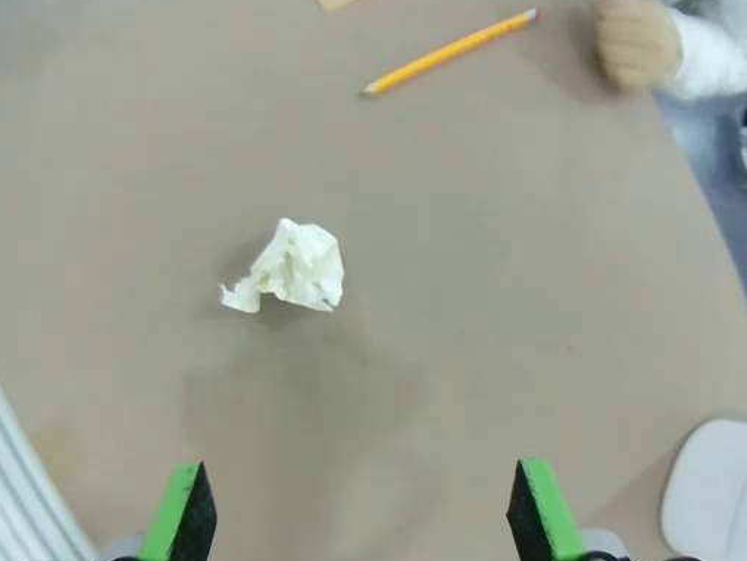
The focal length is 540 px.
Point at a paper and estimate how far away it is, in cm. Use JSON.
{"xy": [300, 267], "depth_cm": 32.5}
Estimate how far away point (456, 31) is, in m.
0.385
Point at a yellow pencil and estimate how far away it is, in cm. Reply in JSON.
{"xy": [525, 16], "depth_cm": 38.8}
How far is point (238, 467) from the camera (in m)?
0.356
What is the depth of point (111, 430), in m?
0.342
